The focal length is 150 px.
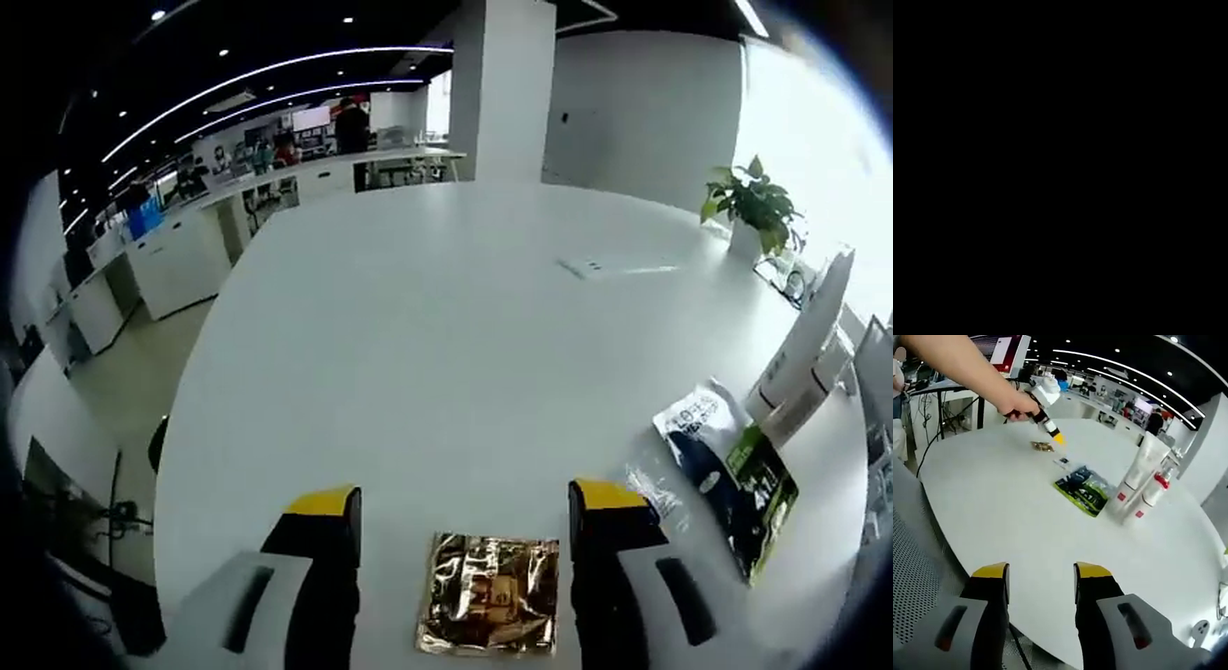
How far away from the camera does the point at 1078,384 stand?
371.8 cm

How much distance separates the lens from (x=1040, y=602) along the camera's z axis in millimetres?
159

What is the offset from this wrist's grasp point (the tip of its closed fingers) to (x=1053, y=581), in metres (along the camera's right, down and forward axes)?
(-0.001, 0.056, 0.057)

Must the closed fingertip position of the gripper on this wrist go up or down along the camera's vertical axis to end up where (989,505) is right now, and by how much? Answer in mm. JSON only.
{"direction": "up", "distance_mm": 49}

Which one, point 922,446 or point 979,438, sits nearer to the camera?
point 979,438

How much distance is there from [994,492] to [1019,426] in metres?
0.365

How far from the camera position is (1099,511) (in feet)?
1.009

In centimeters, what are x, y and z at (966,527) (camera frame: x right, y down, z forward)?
(-14.3, 3.9, 19.0)

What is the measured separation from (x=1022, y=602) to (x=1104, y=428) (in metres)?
1.081

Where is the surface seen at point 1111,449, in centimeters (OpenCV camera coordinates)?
(24.6, -25.0, 64.3)

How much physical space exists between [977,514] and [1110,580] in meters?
0.213

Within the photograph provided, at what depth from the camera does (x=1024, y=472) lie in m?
0.318

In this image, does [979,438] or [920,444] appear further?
[920,444]

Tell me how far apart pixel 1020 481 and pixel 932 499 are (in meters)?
0.184

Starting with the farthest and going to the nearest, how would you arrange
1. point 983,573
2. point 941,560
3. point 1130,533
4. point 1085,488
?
point 1085,488 > point 1130,533 > point 941,560 > point 983,573

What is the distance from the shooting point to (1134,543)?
0.930 ft

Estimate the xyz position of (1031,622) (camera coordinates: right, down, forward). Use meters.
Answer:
(-0.030, 0.149, 0.136)

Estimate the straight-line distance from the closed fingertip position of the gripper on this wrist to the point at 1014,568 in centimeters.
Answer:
8.3

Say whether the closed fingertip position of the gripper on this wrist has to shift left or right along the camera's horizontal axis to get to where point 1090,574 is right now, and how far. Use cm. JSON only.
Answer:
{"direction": "right", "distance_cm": 2.6}

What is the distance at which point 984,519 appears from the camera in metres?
0.211

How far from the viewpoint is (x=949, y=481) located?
23.0 cm

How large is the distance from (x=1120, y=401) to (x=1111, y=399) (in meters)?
0.340

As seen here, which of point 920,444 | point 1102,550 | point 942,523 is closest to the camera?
point 942,523

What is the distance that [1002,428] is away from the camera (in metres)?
0.445

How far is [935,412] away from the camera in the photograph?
0.874 meters

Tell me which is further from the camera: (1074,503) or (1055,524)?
(1074,503)

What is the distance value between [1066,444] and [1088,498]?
0.268 metres
